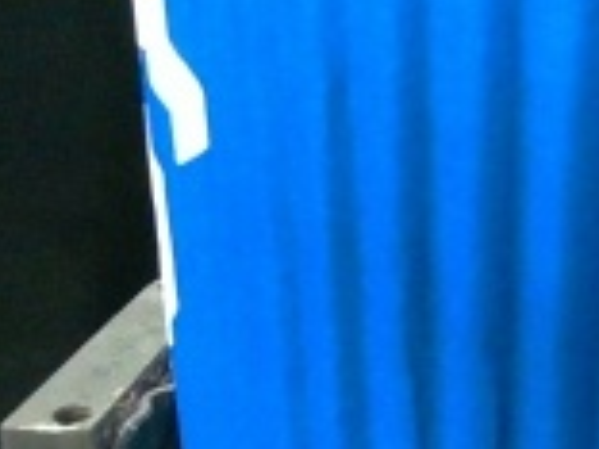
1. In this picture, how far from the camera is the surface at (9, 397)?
132.2cm.
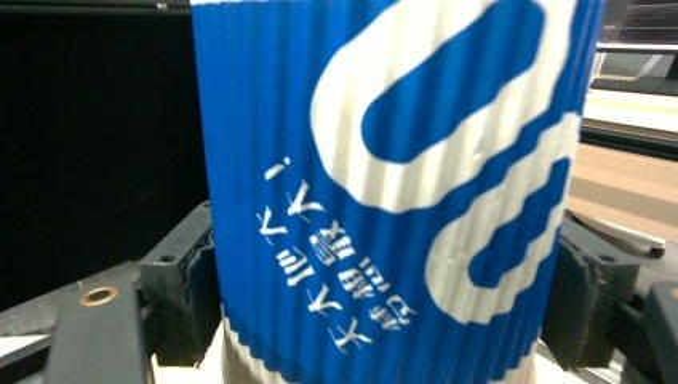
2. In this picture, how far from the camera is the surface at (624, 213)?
117.5cm.
